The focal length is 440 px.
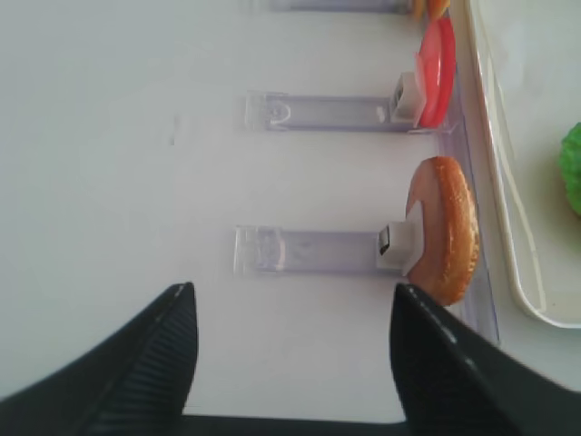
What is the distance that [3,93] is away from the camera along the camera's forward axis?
0.402 meters

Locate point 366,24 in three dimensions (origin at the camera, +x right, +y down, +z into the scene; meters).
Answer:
(0.072, -0.167, 0.430)

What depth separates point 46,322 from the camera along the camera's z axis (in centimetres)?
31.8

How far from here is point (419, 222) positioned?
286mm

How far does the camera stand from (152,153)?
375 mm

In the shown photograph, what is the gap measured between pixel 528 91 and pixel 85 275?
39.6 centimetres

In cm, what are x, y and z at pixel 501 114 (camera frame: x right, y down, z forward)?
(18.0, -7.1, 38.5)

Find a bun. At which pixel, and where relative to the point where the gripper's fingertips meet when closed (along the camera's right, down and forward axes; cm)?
(445, 228), offset (8.6, -1.1, 13.0)

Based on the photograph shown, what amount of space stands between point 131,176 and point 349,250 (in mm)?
187

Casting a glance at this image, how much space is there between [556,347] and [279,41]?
33.8cm

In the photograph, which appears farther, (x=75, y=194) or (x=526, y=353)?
(x=75, y=194)

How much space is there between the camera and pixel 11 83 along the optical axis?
407 mm

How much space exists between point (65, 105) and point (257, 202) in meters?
0.196

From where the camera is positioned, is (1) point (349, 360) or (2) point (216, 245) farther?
(2) point (216, 245)

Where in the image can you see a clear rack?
[309, 252]

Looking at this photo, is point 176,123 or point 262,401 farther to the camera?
point 176,123

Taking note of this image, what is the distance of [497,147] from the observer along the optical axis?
37.2 cm

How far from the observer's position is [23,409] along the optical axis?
0.063m

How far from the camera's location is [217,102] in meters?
0.396
